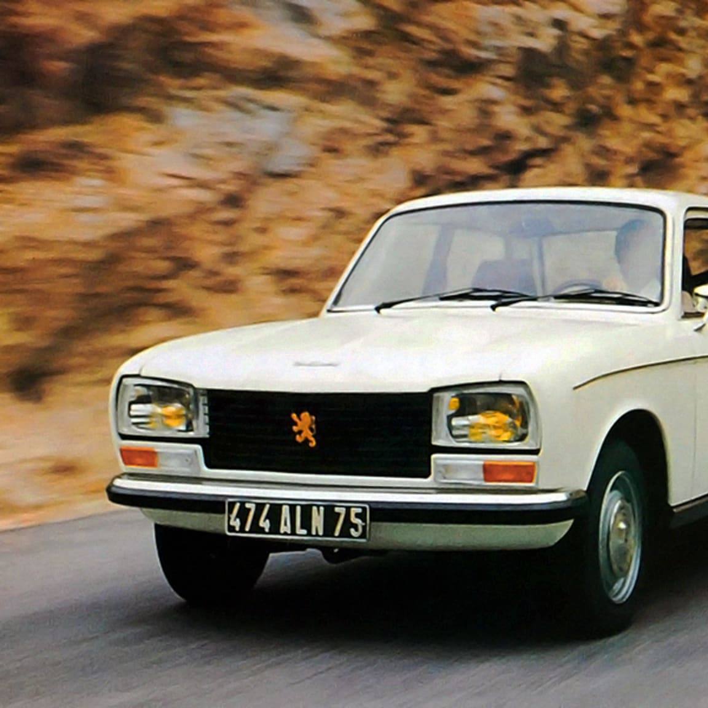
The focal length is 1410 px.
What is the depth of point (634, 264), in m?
5.848
